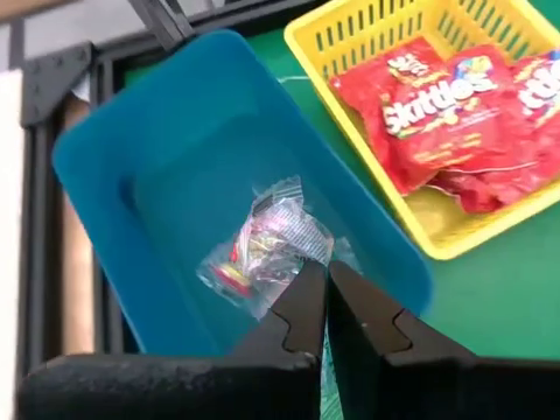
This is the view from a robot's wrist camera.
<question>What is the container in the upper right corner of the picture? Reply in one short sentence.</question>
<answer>It is a plastic basket with slotted sides.</answer>
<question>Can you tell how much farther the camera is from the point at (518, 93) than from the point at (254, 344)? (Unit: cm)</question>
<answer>12.9</answer>
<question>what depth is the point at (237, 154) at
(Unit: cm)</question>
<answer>26.6</answer>
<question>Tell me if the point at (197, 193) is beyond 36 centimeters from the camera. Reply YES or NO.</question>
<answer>NO</answer>
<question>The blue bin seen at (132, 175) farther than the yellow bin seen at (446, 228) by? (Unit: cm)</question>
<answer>4.3</answer>
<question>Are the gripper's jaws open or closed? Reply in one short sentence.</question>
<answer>The gripper's jaws look closed, with their tips together.</answer>
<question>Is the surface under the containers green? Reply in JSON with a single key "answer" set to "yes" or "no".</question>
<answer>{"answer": "yes"}</answer>
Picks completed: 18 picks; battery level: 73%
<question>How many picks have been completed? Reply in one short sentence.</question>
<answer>18 picks have been completed.</answer>
